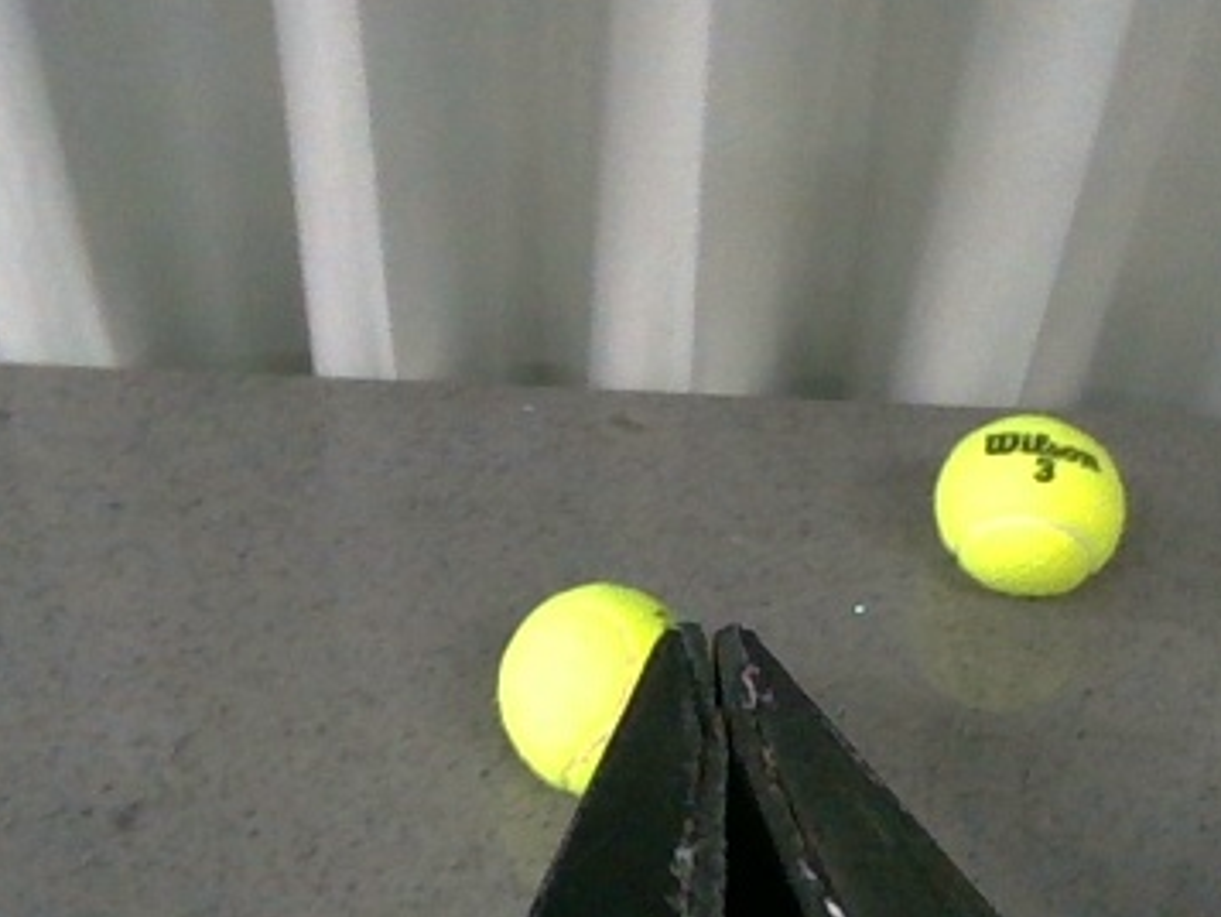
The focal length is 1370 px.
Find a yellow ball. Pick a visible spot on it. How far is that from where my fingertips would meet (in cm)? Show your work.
Where the fingertips would meet: at (675, 681), depth: about 10.2 cm
Yellow ball: at (1031, 501), depth: about 50.3 cm
Forward = object depth - fingertip depth = 50.3 - 10.2 = 40.1 cm
Right of the fingertips: about 16.6 cm
Down from the fingertips: about 1.8 cm
Distance = sqrt(forward^2 + right^2 + down^2) = sqrt(40.1^2 + 16.6^2 + 1.8^2) = 43.4 cm
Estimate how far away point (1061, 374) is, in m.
0.640
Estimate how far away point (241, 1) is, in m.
0.557
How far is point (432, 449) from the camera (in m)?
0.602
